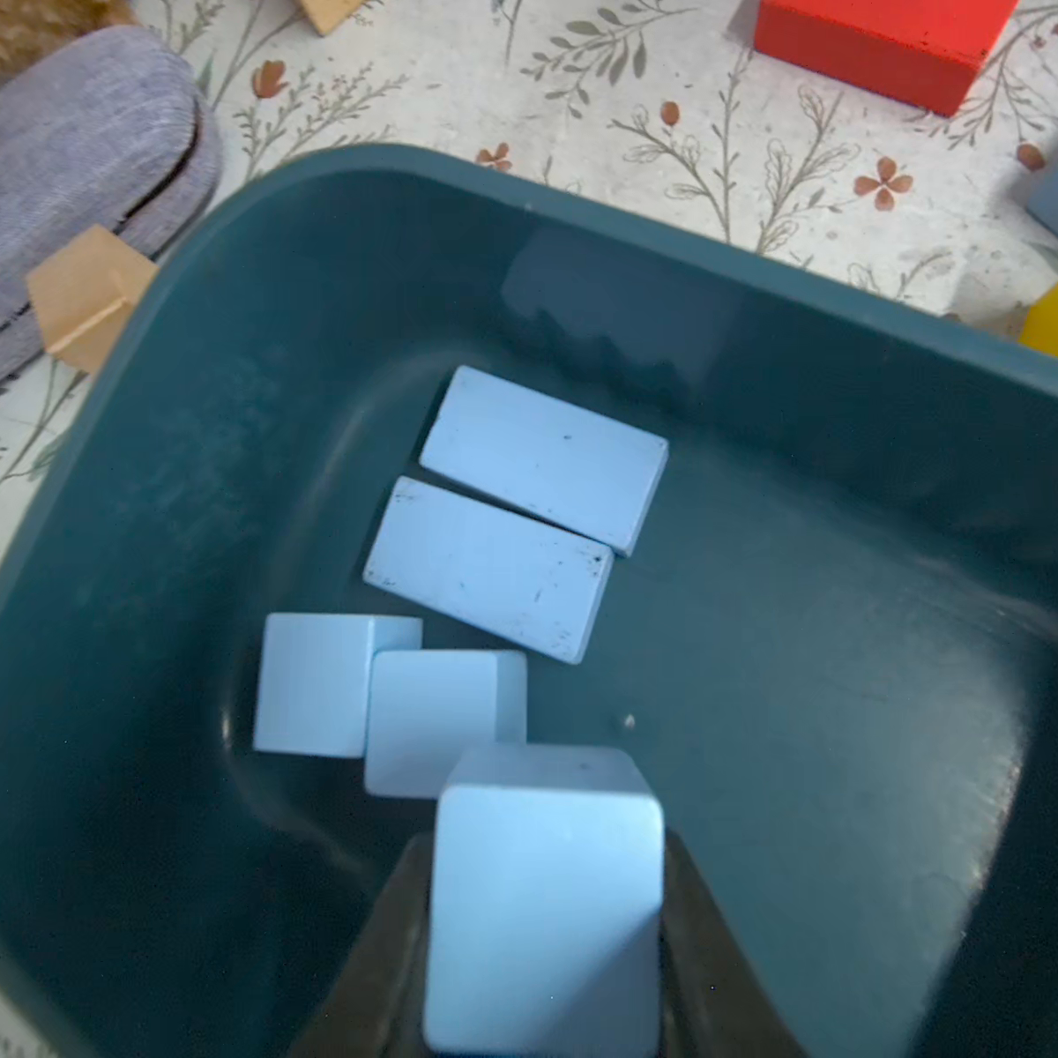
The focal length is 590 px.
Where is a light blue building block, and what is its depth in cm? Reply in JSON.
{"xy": [550, 821], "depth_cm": 7.2}
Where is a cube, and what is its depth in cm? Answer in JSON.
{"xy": [444, 696], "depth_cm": 12.3}
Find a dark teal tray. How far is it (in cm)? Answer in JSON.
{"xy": [1015, 670], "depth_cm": 13.0}
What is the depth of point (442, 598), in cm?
14.5
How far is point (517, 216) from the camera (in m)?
0.110
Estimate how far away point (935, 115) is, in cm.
15.3
